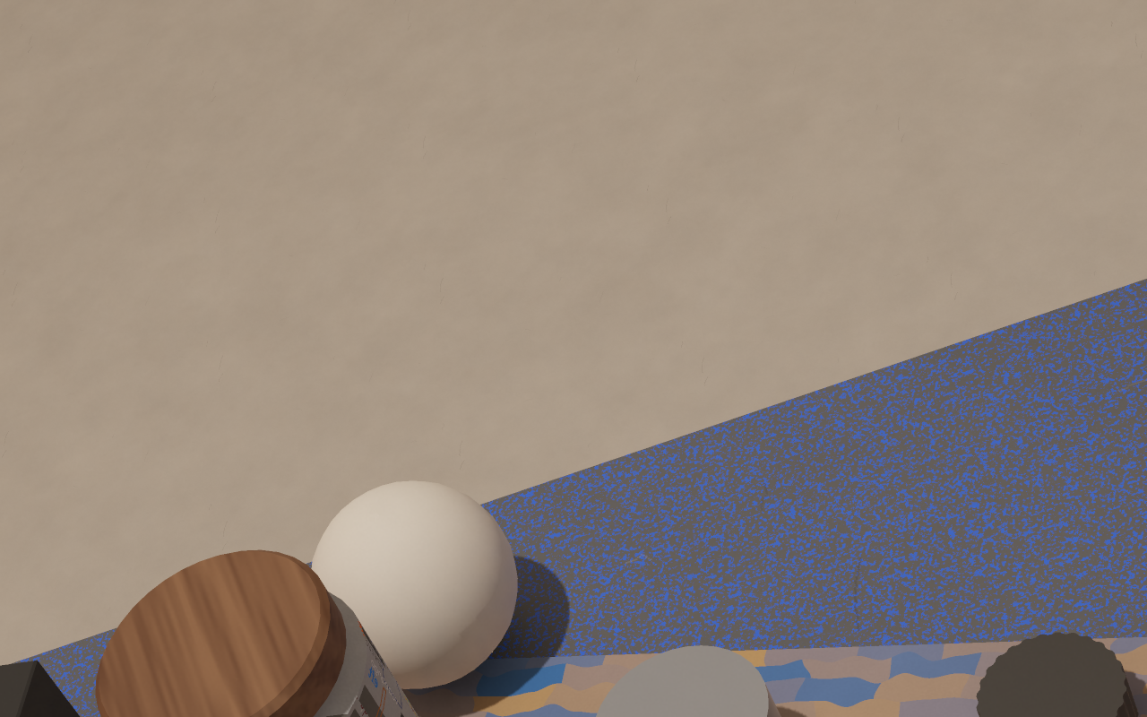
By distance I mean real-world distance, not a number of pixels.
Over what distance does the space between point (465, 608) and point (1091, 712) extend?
198mm

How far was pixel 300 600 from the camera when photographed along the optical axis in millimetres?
733

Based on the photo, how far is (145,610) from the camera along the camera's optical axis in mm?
751

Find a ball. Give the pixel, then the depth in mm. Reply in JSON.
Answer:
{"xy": [421, 578], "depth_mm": 852}

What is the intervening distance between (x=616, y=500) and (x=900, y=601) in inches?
4.64

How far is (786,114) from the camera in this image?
7.151 ft

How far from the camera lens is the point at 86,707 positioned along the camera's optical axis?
3.114ft

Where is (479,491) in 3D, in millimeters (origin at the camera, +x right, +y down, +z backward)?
(-68, 97, -1996)

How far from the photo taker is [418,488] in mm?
875

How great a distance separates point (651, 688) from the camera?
2.669ft

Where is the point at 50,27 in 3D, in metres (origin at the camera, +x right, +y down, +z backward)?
(-0.506, -0.320, -2.662)

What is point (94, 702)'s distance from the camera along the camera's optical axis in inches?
37.38

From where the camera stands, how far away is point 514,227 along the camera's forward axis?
7.209 ft

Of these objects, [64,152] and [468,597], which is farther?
[64,152]

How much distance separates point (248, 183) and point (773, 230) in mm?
517

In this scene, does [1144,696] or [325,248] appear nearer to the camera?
[1144,696]

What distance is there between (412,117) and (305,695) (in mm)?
1662

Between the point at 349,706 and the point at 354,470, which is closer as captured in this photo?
the point at 349,706
